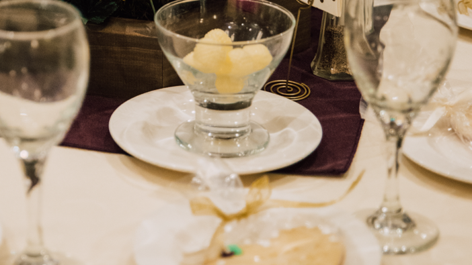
Input: What is the depth value of the butter pat in glass bowl located at (x=224, y=67)? Answer in feet. Reply in plain English.
Output: Its depth is about 4.2 ft.
Input: Say how far the butter pat in glass bowl located at (x=224, y=67) is from the gold ribbon bow on cookie located at (x=251, y=206). Answer in feet. Reply in plain English.
Output: I get 0.4 ft.
